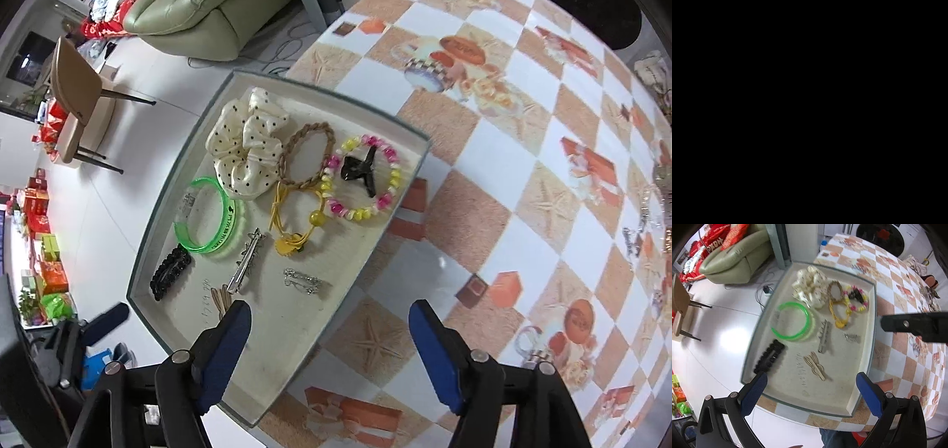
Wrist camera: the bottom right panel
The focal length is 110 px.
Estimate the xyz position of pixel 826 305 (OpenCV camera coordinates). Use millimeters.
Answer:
(33, -75, 212)

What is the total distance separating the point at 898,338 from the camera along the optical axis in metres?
0.205

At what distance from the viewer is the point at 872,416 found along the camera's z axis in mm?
168

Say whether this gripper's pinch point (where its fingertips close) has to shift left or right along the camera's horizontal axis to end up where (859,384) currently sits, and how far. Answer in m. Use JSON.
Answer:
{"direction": "right", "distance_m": 0.051}

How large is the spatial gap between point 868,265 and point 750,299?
3.260 ft

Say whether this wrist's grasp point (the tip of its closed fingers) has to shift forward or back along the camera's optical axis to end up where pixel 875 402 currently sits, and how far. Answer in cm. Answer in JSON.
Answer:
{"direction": "back", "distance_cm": 6.7}

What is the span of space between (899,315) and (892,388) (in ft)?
0.676

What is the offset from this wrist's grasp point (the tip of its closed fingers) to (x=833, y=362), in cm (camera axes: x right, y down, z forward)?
(4.2, 0.4, 6.0)

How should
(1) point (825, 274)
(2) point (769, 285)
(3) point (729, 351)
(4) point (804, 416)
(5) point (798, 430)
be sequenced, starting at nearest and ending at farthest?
1. (4) point (804, 416)
2. (1) point (825, 274)
3. (5) point (798, 430)
4. (3) point (729, 351)
5. (2) point (769, 285)

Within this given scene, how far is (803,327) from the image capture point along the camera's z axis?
0.202 m

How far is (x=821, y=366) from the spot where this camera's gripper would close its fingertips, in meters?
0.061

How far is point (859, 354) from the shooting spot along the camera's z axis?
0.195m

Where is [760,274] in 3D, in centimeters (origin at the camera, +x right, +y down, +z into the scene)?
(-56.4, -73.5, 90.8)

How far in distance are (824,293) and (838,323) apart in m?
0.068

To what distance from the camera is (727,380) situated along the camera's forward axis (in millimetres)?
714

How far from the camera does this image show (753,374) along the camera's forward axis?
0.183 metres

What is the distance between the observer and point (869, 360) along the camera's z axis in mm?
165

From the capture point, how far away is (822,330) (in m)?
0.199

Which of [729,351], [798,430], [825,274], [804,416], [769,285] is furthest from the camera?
[769,285]

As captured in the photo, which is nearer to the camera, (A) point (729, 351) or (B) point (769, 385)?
(B) point (769, 385)

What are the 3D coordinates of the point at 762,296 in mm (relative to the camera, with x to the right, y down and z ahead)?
(-450, -418, 853)

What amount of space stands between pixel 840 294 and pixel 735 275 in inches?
37.28

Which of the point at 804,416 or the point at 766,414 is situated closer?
the point at 804,416

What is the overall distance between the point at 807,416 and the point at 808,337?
0.156m

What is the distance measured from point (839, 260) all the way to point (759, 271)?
1.108 meters

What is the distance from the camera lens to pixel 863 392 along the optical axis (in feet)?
0.280

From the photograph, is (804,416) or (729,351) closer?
(804,416)
